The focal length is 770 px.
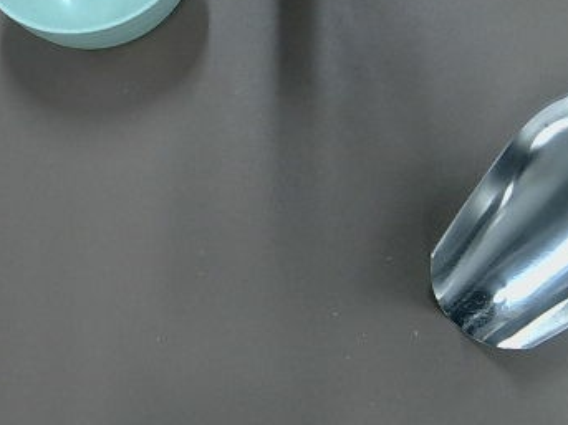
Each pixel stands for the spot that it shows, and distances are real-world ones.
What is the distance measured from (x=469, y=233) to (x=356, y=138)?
8.8 centimetres

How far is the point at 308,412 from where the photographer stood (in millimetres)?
407

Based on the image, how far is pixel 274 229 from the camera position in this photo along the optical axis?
0.437 metres

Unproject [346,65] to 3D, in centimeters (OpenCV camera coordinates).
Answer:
(3.7, -8.8, 46.3)

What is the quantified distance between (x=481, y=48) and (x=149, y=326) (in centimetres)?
25.1

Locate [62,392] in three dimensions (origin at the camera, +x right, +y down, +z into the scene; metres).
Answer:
(-0.124, 0.101, 0.418)

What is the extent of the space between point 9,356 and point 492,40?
33.5 cm

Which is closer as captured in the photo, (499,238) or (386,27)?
(499,238)

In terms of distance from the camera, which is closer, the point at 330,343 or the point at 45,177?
the point at 330,343

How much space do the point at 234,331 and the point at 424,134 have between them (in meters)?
0.156

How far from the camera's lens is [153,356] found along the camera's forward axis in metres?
0.421

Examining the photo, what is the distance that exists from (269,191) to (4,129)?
6.77 inches

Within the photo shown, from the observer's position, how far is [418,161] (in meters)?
0.443

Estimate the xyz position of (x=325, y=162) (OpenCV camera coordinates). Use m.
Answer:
(0.024, -0.029, 0.446)

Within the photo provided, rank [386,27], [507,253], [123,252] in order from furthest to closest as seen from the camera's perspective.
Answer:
[386,27] → [123,252] → [507,253]

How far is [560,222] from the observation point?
0.403 meters

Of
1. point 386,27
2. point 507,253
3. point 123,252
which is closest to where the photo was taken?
point 507,253

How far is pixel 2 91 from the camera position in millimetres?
475

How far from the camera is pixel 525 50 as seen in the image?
45.7 centimetres

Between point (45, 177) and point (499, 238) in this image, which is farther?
point (45, 177)

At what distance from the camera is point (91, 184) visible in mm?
452

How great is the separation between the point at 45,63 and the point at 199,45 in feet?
0.326

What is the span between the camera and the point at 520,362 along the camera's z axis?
40.7cm
